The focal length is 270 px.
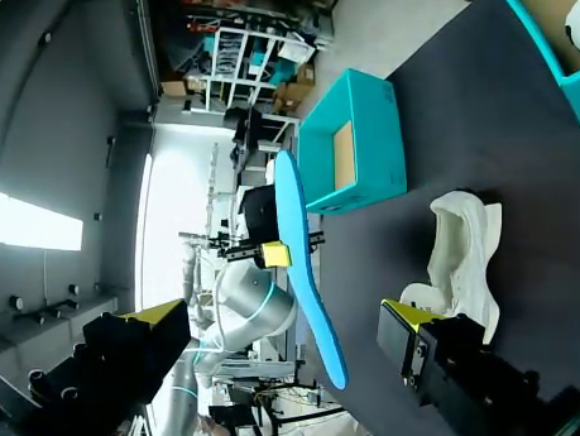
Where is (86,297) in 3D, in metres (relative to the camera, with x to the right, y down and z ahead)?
(-3.450, 1.404, 3.406)

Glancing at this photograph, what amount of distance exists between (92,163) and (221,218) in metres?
2.516

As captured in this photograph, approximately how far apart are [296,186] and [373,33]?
2461 mm

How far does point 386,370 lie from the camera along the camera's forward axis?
0.553 m

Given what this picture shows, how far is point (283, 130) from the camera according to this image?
4232 millimetres

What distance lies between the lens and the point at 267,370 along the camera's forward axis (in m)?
2.038

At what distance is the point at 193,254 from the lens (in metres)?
1.693

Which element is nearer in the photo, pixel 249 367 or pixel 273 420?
pixel 273 420

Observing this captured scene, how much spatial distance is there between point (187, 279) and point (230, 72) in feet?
10.688

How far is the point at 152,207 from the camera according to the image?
4472 millimetres

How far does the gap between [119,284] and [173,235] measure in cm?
147.4

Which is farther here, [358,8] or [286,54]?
[286,54]

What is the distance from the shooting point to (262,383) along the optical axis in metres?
2.191

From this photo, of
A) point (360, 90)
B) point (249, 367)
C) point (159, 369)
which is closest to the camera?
point (159, 369)

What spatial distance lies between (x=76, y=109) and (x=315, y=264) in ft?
12.830

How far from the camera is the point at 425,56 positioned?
46.9 cm

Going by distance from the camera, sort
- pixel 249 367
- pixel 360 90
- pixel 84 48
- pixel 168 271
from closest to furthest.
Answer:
pixel 360 90 → pixel 249 367 → pixel 84 48 → pixel 168 271

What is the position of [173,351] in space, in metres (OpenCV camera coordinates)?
(-0.044, 0.052, 0.086)

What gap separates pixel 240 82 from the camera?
3810 mm

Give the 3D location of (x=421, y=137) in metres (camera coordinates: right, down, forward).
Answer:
(0.288, -0.174, 0.511)

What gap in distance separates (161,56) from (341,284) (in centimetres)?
501.0

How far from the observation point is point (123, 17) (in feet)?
6.833

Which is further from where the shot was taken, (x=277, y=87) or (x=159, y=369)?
(x=277, y=87)
